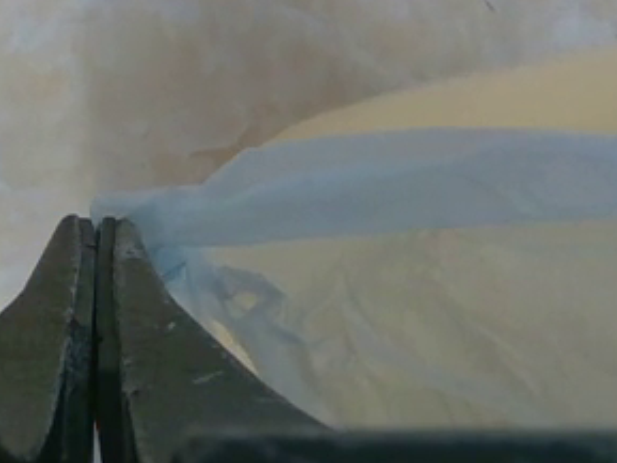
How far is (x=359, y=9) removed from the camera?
36.5 cm

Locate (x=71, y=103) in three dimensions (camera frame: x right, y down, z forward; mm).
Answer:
(-81, -44, 311)

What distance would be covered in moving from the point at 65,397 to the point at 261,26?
0.278m

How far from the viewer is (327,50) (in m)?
0.359

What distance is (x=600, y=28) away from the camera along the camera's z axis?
1.390ft

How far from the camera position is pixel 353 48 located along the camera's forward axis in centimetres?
36.4

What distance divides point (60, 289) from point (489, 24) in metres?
0.317

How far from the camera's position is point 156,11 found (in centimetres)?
32.4

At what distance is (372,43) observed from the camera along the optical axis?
369 mm

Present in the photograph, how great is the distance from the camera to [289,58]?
35.1 centimetres

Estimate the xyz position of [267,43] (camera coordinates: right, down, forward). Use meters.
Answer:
(-0.015, -0.070, 0.346)

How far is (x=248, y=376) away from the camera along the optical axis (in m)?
0.091

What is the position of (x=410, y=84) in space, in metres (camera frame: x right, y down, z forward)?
(0.039, -0.059, 0.378)

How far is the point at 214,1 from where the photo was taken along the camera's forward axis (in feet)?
1.099
